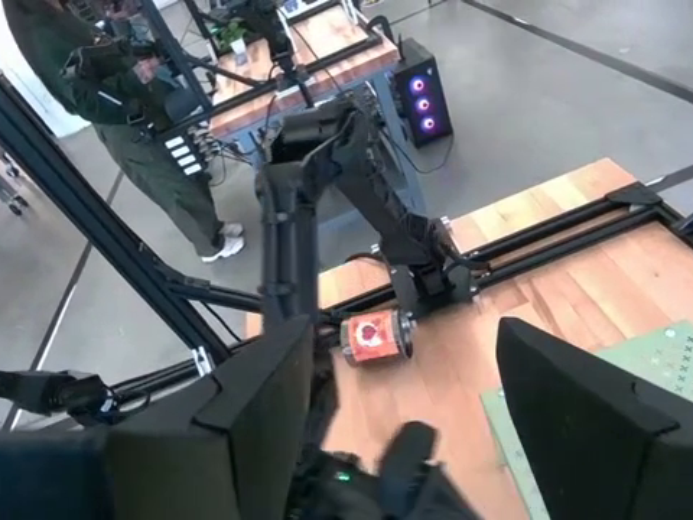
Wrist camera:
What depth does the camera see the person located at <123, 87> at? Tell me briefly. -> Roughly 1.80 m.
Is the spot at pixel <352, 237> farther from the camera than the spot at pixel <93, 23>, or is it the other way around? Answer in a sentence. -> I'd go with the spot at pixel <352, 237>.
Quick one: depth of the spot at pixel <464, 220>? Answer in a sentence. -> I'd estimate 0.87 m.
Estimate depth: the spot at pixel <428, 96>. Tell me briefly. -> Estimated at 2.61 m.
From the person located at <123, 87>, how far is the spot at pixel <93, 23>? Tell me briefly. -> Roughly 0.26 m.
